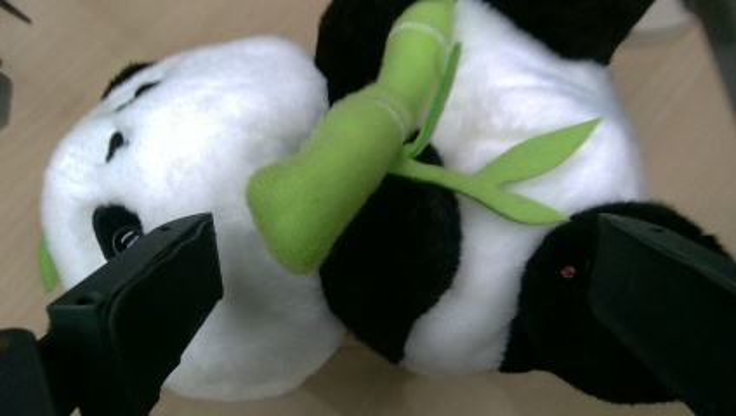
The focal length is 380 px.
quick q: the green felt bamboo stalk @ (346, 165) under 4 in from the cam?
Yes.
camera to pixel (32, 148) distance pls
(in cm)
24.4 cm from the camera.
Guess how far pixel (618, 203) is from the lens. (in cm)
9.1 cm or so.
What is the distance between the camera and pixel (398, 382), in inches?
Somewhere near 7.6 in.
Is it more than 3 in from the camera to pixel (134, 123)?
Yes.
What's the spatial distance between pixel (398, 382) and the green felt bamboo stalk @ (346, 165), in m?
I get 0.156 m.
